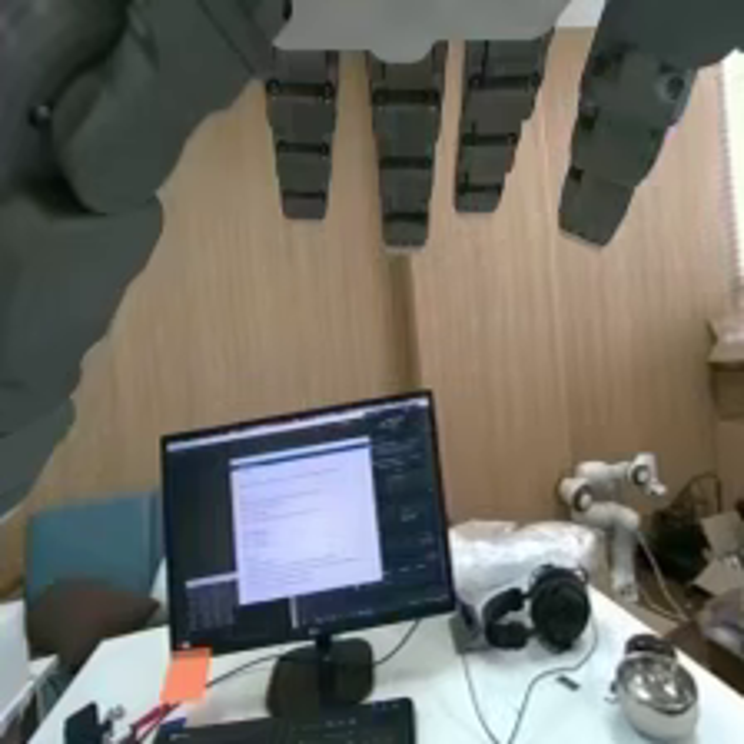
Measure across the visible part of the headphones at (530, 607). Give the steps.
True span ~ 20.8 cm
Endpoints: (483, 607), (589, 607)
Span in the image = 589 - 483 = 106 px
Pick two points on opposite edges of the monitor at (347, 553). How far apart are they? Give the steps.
True span ~ 53.5 cm
Endpoints: (171, 573), (448, 542)
Span in the image = sqrt((448 - 171)**2 + (573 - 542)**2) = 279 px
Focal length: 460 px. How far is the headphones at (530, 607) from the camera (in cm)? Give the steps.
Distance = focal length * true span / span in the image = 460 * 20.8 / 106 = 90.3 cm
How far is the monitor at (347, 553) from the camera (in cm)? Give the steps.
Distance = focal length * true span / span in the image = 460 * 53.5 / 279 = 88.2 cm
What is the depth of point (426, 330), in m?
2.511
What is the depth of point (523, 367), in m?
2.625
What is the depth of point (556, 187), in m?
2.715
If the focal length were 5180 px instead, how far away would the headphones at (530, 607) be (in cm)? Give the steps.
Distance = focal length * true span / span in the image = 5180 * 20.8 / 106 = 1016.5 cm
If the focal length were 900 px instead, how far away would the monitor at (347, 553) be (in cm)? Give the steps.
Distance = focal length * true span / span in the image = 900 * 53.5 / 279 = 172.6 cm
